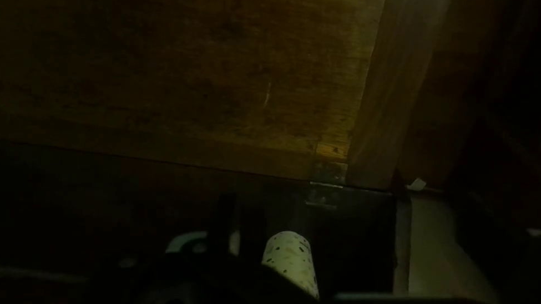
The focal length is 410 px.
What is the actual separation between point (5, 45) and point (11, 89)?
50mm

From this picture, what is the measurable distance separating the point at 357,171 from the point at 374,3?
0.19m

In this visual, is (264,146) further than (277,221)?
No

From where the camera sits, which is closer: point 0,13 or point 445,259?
point 0,13

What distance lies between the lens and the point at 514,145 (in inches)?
40.55

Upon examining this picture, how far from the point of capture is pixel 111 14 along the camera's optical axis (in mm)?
424

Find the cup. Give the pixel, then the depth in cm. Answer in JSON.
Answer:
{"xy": [290, 253], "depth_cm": 49.2}

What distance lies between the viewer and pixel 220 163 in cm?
49.6

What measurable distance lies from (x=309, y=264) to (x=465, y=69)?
955mm

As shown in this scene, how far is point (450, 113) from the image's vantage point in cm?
125.9

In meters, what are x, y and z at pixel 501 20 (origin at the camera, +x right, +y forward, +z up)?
(0.639, 1.124, 0.364)

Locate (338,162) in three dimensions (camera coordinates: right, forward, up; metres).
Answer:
(0.081, 0.484, -0.012)

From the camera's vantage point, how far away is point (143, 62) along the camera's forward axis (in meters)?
0.45

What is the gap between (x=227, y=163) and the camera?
495 mm

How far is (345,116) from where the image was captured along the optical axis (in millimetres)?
456

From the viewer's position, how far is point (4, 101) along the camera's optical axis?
1.569 ft

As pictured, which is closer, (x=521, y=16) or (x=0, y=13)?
(x=0, y=13)

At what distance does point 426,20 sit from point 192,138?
0.28 metres
